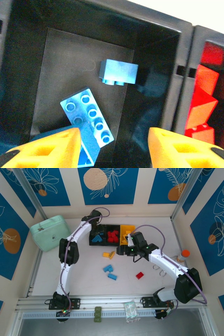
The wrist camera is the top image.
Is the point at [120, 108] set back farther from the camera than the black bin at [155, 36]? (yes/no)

Yes.

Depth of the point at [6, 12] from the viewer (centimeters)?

The point at [6, 12] sits about 7 cm away.

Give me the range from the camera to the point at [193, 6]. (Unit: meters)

Somewhere near 0.18 m.

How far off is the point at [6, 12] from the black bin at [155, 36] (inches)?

Around 4 in.

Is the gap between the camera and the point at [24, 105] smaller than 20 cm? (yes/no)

Yes.

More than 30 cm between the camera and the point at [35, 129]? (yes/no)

No.

